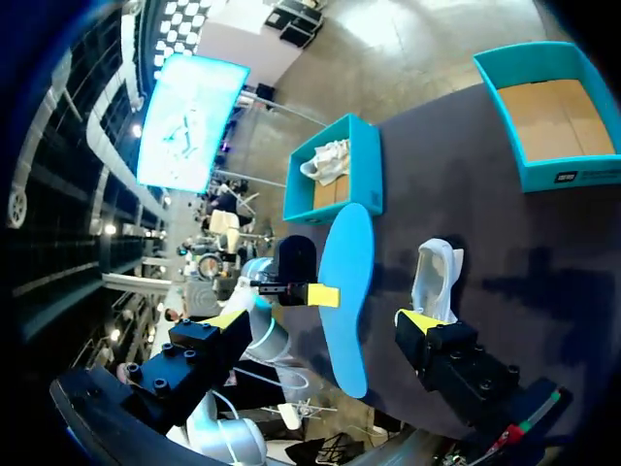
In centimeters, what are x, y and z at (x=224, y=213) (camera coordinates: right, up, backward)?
(-147.7, 38.2, -276.6)

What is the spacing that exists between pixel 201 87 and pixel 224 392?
176.7 centimetres

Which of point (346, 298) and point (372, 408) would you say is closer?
point (346, 298)

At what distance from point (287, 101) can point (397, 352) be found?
4547 millimetres

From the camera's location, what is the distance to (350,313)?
8.34 inches

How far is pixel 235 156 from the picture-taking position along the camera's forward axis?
5765 millimetres

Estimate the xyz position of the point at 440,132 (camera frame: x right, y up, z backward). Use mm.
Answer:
(319, 293, -443)

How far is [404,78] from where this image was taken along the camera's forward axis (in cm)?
137.6

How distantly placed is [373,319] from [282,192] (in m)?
2.789

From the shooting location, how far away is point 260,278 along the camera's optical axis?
0.370 metres

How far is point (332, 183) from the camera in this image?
31.07 inches

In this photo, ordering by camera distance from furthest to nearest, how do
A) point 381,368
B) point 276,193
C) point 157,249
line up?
point 157,249
point 276,193
point 381,368

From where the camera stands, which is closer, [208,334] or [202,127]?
[208,334]

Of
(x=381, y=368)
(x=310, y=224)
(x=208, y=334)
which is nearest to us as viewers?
(x=208, y=334)

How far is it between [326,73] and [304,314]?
3.393 meters

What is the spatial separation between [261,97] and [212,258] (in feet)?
14.666

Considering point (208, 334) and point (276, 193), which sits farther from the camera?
point (276, 193)

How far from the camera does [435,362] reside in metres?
0.062

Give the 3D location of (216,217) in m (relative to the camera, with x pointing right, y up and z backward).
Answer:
(-1.602, 0.312, -2.745)

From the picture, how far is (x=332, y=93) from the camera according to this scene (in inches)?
89.51

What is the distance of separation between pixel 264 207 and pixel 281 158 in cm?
93.8

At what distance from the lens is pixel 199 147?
118.0cm

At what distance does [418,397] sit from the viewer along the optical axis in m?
0.392
